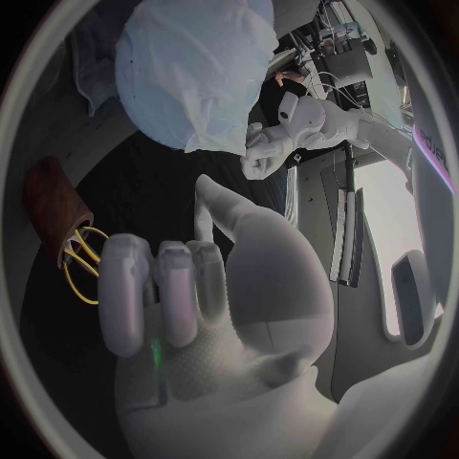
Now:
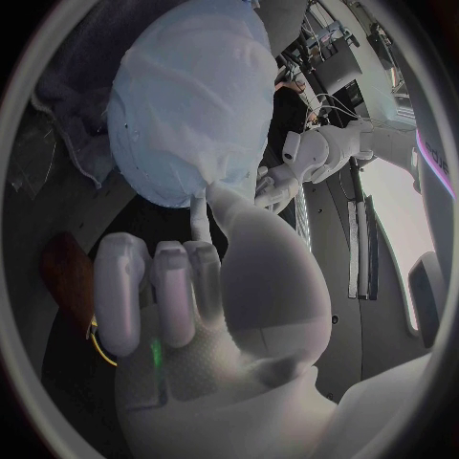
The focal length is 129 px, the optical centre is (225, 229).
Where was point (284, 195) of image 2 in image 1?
[277, 150]
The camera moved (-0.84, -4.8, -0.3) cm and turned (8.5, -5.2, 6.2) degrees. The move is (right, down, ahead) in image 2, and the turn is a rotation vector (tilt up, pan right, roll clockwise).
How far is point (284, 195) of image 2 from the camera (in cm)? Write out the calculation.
Match in image 1: (277, 150)
Lens distortion: too large to triangulate
Estimated depth ~ 26.1 cm
